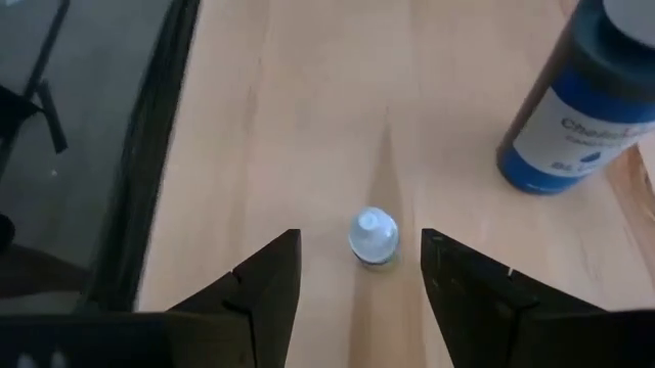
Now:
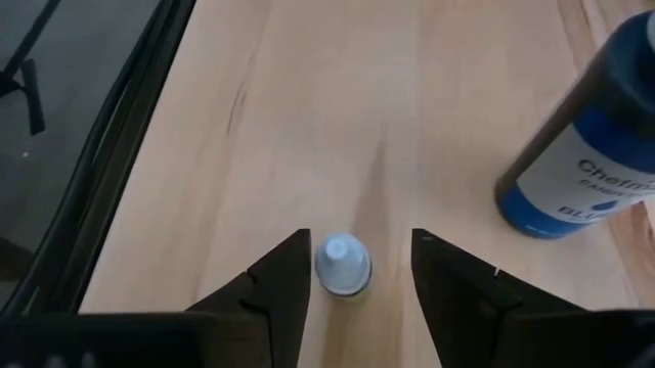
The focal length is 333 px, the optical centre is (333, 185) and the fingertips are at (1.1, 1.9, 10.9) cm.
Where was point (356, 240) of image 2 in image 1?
[383, 212]
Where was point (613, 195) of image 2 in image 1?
[596, 147]
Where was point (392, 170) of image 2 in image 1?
[399, 149]
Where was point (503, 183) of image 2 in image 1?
[502, 148]
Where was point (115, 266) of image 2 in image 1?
[160, 265]
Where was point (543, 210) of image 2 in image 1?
[540, 168]
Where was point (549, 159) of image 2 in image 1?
[537, 122]
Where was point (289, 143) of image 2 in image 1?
[300, 136]
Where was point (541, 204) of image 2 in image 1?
[537, 163]
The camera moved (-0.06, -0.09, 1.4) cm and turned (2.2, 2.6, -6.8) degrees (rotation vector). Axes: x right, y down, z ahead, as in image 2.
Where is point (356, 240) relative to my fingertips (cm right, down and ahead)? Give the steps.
Same point in image 1: (383, 212)
Lens distortion: small
Corrected for the turn = (383, 212) rotated by (-2.2, -2.6, 6.8) degrees = (364, 230)
Shift in y = 230 - 240 = -10 px
Pixels from centre = 230 - 185 = 45 px
Depth = (focal length * move down - pixels from centre * move ahead) / shift = (333 * (-0.09) - 45 * 1.4) / (-10) = (-29.97 - 63) / (-10) = -92.97 / (-10) = 9.3 cm
Right of the camera = (x - centre x) * depth / focal length = (356 - 333) * 9.3 / 333 = 0.6 cm
Down from the camera = (y - centre y) * depth / focal length = (240 - 185) * 9.3 / 333 = 1.5 cm
From the fingertips = (right, down, depth) - fingertips = (0.6, 1.5, 9.3) - (1.1, 1.9, 10.9) = (-0.5, -0.4, -1.6) cm
If I closed now, would that point be between the fingertips? yes
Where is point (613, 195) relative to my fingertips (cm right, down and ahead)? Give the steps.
Same point in image 1: (596, 147)
Lens distortion: small
Corrected for the turn = (596, 147) rotated by (-2.2, -2.6, 6.8) degrees = (574, 190)
Shift in x = 574 - 613 = -39 px
Pixels from centre = 574 - 333 = 241 px
Depth = (focal length * move right - pixels from centre * move ahead) / shift = (333 * (-0.06) - 241 * 1.4) / (-39) = (-19.98 - 337.4) / (-39) = -357.38 / (-39) = 9.2 cm
Right of the camera = (x - centre x) * depth / focal length = (613 - 333) * 9.2 / 333 = 7.7 cm
Down from the camera = (y - centre y) * depth / focal length = (195 - 185) * 9.2 / 333 = 0.3 cm
From the fingertips = (right, down, depth) - fingertips = (7.7, 0.3, 9.2) - (1.1, 1.9, 10.9) = (6.6, -1.6, -1.7) cm
If I closed now, would that point be between the fingertips? no
